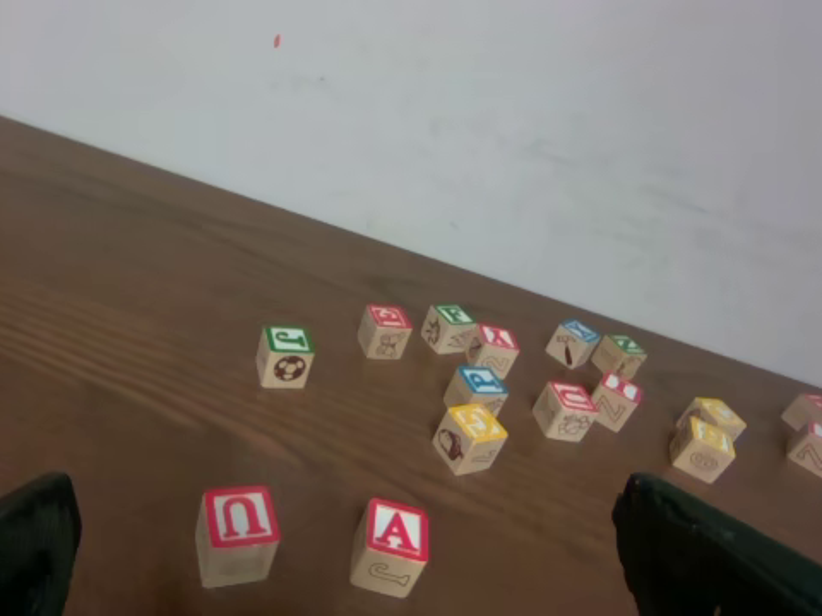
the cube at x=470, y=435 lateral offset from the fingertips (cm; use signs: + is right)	8
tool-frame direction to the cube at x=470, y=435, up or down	down
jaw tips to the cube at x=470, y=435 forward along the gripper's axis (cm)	20
